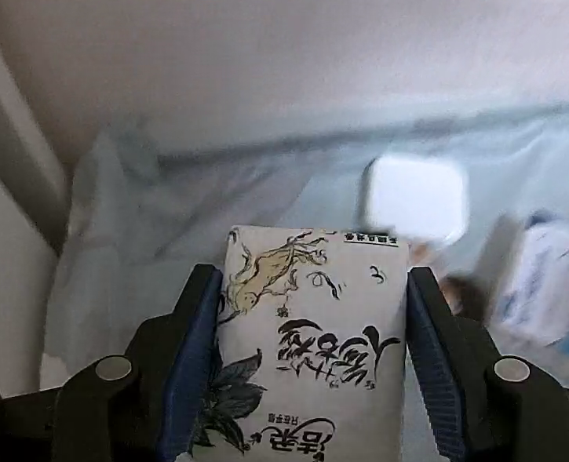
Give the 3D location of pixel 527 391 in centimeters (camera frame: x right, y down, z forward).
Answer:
(4.1, 2.9, 7.2)

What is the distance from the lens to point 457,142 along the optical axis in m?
0.315

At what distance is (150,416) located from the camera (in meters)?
0.075

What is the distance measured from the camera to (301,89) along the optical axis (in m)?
0.280

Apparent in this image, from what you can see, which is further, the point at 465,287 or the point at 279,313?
the point at 465,287

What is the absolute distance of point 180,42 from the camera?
0.794 feet

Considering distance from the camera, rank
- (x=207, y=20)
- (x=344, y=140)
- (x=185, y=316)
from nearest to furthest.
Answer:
(x=185, y=316)
(x=207, y=20)
(x=344, y=140)

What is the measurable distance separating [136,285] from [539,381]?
9.27 inches

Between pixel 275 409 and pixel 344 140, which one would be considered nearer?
pixel 275 409

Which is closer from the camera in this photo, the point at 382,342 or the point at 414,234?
the point at 382,342

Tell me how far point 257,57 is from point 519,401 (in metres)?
0.232

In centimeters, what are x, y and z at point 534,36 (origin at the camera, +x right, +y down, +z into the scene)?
(15.9, -12.1, 25.9)

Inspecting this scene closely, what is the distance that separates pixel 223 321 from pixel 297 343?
0.018 meters

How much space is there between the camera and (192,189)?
312mm

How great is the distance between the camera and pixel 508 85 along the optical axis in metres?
0.296

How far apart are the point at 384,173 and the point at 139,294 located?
0.168 metres

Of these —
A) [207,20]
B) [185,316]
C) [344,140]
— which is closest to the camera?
[185,316]

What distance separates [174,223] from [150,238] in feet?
0.060

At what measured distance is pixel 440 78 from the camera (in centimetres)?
28.4

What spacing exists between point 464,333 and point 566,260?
0.685 ft

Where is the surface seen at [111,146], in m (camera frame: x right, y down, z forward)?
(-0.110, -0.052, 0.288)

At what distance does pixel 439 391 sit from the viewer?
0.087 meters

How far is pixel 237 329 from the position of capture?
111 mm
